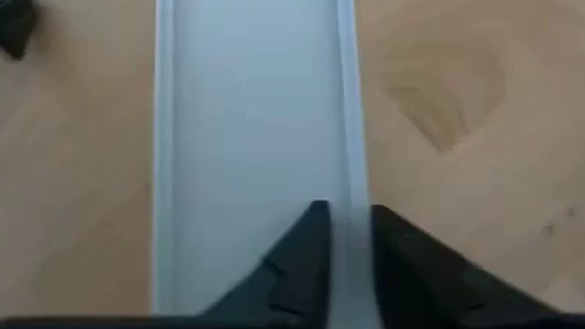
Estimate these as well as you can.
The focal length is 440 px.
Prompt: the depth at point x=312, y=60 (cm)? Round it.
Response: about 10 cm

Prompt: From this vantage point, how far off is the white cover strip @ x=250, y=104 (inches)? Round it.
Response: about 4 in

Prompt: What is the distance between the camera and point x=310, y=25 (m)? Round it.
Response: about 0.10 m

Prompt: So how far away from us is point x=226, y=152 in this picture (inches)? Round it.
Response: about 4 in

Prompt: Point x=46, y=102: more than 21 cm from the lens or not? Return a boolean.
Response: false

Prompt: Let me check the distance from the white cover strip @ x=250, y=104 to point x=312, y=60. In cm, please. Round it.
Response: about 2 cm

